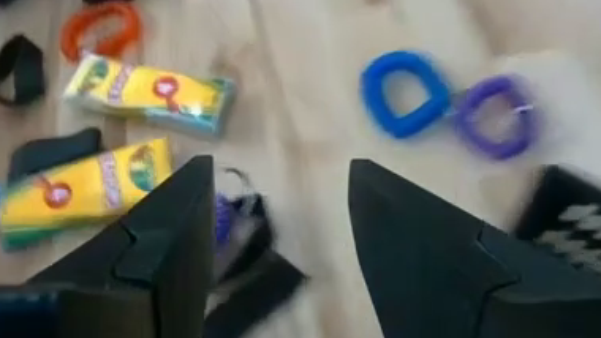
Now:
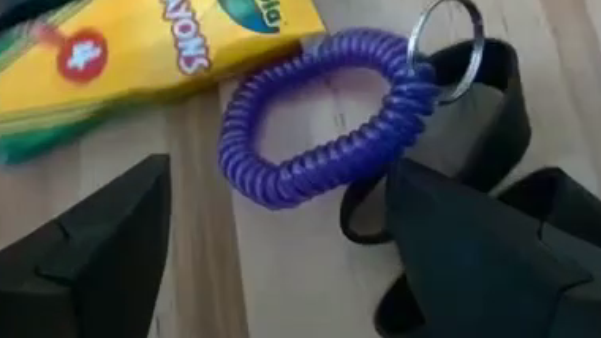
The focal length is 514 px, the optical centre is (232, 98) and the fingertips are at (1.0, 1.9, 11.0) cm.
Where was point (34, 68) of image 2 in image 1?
[31, 199]
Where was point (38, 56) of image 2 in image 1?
[35, 193]
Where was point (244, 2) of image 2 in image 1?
[141, 177]
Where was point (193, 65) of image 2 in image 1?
[113, 204]
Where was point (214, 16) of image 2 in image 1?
[126, 182]
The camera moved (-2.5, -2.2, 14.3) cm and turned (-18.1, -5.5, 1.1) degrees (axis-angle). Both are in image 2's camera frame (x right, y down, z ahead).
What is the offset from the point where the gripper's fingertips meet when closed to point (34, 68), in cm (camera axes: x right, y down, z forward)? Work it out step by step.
Same point in image 1: (31, 199)
Lens distortion: small
Corrected for the turn = (31, 199) rotated by (18.1, 5.5, -1.1) degrees = (89, 38)
Shift in x = 89 − 34 = 55 px
Pixels from centre = 89 − 232 = -143 px
Depth = (focal length × move right − pixels from centre × move ahead) / shift = (514 × (-2.5) − (-143) × 14.3) / 55 = (-1285 − (-2044.9)) / 55 = 759.9 / 55 = 13.8 cm
Right of the camera = (x − centre x) × depth / focal length = (34 − 232) × 13.8 / 514 = -5.3 cm
Down from the camera = (y − centre y) × depth / focal length = (68 − 98) × 13.8 / 514 = -0.8 cm
From the fingertips = (right, down, depth) − fingertips = (-5.3, -0.8, 13.8) − (1.0, 1.9, 11.0) = (-6.3, -2.7, 2.8) cm
Would the fingertips close on that exact spot? no
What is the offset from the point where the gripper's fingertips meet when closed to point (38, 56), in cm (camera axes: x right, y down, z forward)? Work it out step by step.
Same point in image 1: (35, 193)
Lens distortion: small
Corrected for the turn = (35, 193) rotated by (18.1, 5.5, -1.1) degrees = (92, 32)
Shift in x = 92 − 38 = 54 px
Pixels from centre = 92 − 232 = -140 px
Depth = (focal length × move right − pixels from centre × move ahead) / shift = (514 × (-2.5) − (-140) × 14.3) / 54 = (-1285 − (-2002)) / 54 = 717 / 54 = 13.3 cm
Right of the camera = (x − centre x) × depth / focal length = (38 − 232) × 13.3 / 514 = -5.0 cm
Down from the camera = (y − centre y) × depth / focal length = (56 − 98) × 13.3 / 514 = -1.1 cm
From the fingertips = (right, down, depth) − fingertips = (-5.0, -1.1, 13.3) − (1.0, 1.9, 11.0) = (-6.0, -3.0, 2.3) cm
Would the fingertips close on that exact spot? no
